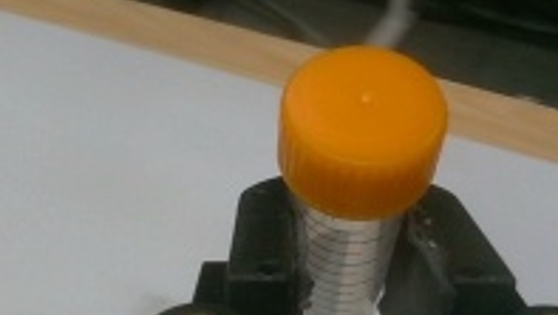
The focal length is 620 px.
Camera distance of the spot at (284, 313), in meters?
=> 0.075
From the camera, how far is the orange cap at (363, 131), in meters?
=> 0.064
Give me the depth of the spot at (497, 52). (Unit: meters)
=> 1.704
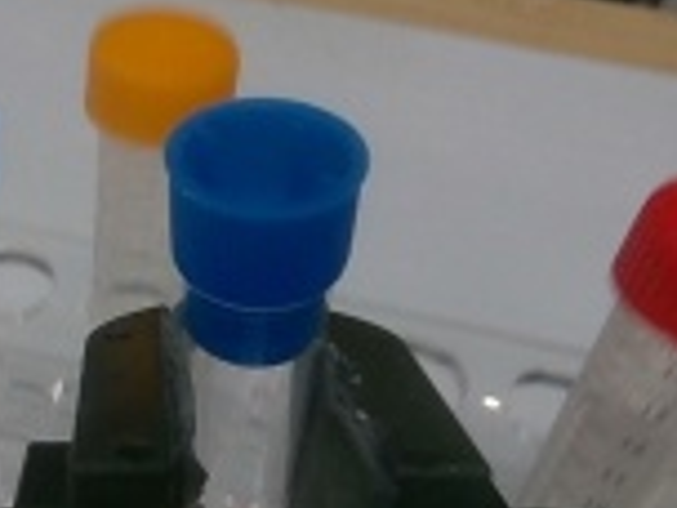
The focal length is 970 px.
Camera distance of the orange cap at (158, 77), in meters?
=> 0.128
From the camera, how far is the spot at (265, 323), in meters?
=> 0.079
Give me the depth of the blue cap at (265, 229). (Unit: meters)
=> 0.072
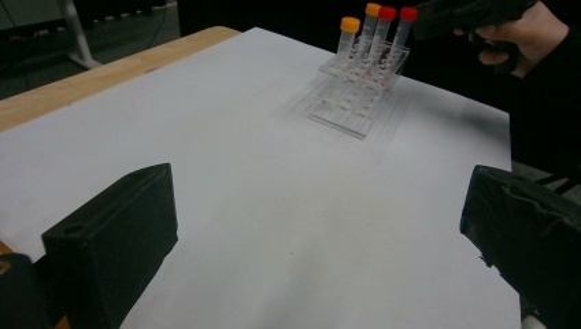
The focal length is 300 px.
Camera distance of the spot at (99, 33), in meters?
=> 1.894
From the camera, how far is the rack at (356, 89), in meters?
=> 0.354
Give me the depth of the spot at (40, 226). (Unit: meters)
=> 0.233
